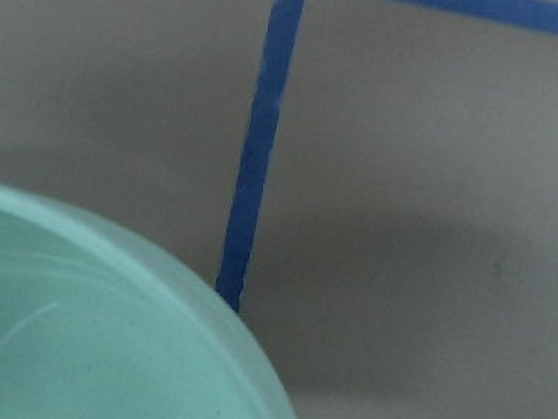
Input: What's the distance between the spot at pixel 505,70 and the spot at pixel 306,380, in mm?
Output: 131
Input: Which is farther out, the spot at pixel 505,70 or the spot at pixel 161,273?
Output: spot at pixel 505,70
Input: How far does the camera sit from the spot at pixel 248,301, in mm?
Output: 255
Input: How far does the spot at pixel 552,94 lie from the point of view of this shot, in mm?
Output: 250
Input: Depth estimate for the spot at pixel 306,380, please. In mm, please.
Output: 258
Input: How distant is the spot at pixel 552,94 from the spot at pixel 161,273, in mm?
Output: 159
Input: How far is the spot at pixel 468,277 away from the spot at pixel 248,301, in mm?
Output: 80
